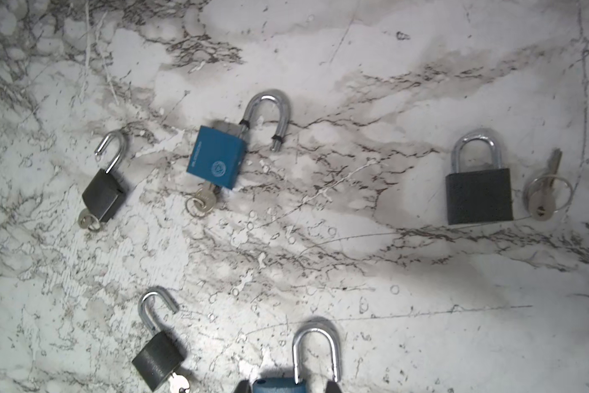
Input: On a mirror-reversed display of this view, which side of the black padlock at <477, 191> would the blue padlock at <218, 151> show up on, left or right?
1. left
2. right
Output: 2.
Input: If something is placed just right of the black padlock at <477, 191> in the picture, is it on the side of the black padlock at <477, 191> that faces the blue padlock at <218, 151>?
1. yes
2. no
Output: 2.
